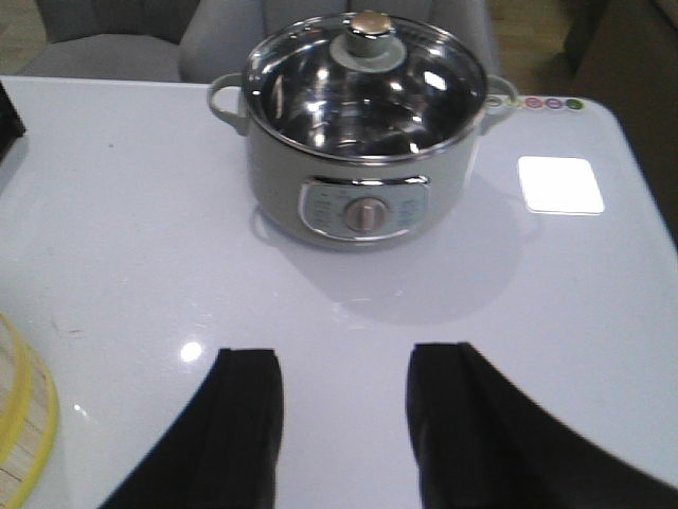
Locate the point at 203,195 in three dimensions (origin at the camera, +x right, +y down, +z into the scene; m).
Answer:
(-0.155, -0.055, 0.615)

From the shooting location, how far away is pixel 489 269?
1.828 feet

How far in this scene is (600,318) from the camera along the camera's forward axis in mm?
522

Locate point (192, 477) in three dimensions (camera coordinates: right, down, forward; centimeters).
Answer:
(-2.0, 3.3, 7.4)

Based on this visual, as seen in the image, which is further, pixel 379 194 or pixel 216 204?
pixel 216 204

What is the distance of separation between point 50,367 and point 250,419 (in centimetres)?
45.9

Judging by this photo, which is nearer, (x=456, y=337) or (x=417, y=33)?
(x=456, y=337)

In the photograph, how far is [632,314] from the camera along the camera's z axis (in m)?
0.527

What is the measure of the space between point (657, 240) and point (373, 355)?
35.8cm

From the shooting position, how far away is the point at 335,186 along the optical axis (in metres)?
0.462

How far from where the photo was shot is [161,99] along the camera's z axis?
0.729 meters

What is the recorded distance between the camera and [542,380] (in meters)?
0.478

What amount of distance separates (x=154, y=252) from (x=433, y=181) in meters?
0.302

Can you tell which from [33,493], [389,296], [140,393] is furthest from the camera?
[389,296]

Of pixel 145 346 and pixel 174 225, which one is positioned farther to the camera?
pixel 174 225

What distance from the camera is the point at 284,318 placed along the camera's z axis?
0.511 meters

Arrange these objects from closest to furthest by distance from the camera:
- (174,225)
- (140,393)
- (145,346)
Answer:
(140,393) < (145,346) < (174,225)

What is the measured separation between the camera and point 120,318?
1.659 ft

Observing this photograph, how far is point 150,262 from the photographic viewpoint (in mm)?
550

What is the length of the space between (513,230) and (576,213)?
3.34 inches

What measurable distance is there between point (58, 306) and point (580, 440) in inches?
20.92

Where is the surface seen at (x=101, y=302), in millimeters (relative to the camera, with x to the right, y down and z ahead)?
(-230, 59, 516)

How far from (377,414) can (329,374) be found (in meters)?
0.055
